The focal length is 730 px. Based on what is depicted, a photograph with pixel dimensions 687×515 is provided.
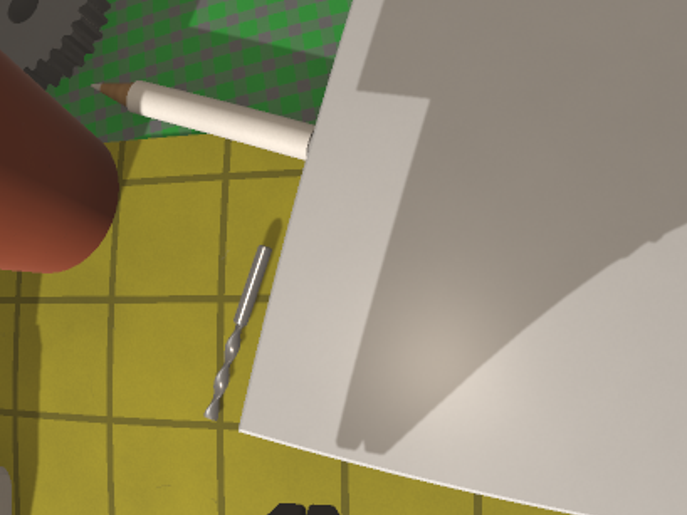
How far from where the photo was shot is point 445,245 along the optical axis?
0.162m

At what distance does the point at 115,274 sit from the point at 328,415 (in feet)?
0.310

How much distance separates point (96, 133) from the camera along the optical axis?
0.230 meters

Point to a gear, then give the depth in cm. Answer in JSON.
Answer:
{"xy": [57, 12], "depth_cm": 22.4}

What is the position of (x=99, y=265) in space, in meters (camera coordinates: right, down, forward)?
(-0.076, 0.002, 0.222)

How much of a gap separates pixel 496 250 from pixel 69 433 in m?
0.144

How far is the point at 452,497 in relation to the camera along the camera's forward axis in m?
0.190

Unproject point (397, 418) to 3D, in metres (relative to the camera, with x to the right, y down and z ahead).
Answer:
(0.011, 0.035, 0.158)

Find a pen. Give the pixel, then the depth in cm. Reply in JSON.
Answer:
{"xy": [214, 116], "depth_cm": 21.0}

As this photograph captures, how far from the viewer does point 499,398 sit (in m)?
0.154

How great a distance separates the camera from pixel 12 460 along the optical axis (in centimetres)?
21.8

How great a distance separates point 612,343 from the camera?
151 millimetres

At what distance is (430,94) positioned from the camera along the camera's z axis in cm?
16.8

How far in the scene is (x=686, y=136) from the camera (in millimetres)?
155
